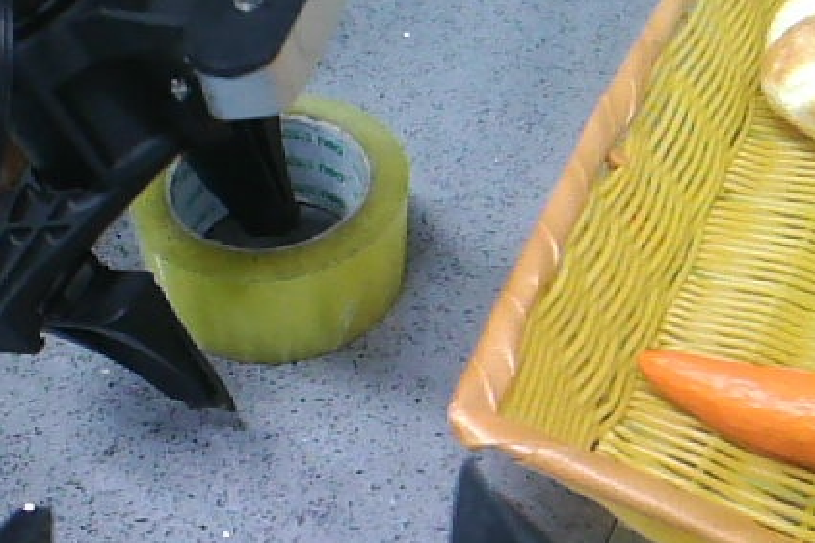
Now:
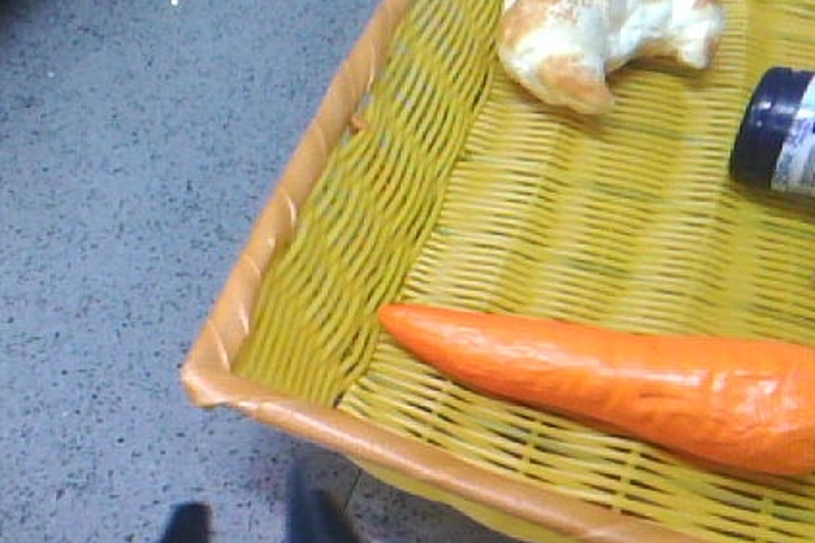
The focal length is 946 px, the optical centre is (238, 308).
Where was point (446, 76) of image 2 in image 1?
[705, 111]
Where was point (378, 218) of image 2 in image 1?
[636, 259]
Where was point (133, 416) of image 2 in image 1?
[372, 449]
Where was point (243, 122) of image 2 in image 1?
[479, 155]
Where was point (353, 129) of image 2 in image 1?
[611, 166]
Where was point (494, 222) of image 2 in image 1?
[759, 267]
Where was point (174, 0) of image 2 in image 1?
[406, 33]
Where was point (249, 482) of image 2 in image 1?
hidden
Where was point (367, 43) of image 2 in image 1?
[626, 76]
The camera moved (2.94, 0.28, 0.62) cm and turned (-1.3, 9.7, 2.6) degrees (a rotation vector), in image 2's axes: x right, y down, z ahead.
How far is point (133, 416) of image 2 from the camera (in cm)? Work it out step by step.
Same point in image 1: (372, 449)
Lens distortion: small
Corrected for the turn = (372, 449) rotated by (1.3, -9.7, -2.6) degrees = (217, 423)
Parallax in x = 217 − 133 = 84 px
Pixels from centre = 217 − 238 = -21 px
Depth = (focal length × move right − pixels from centre × move ahead) ÷ parallax = (946 × 2.94 − (-21) × 0.62) ÷ 84 = (2781.24 − (-13.02)) ÷ 84 = 2794.26 ÷ 84 = 33.3 cm
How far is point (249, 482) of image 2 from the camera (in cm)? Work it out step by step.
Same point in image 1: hidden, so can't triangulate
Depth by eye ≈ 32.4 cm
